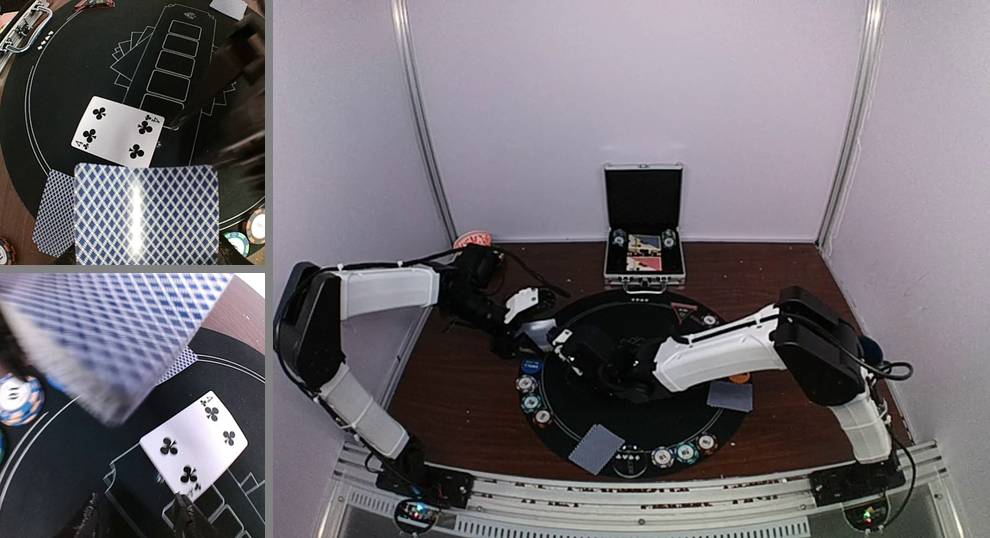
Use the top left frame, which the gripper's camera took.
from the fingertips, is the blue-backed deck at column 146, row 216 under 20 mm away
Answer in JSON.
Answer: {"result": false}
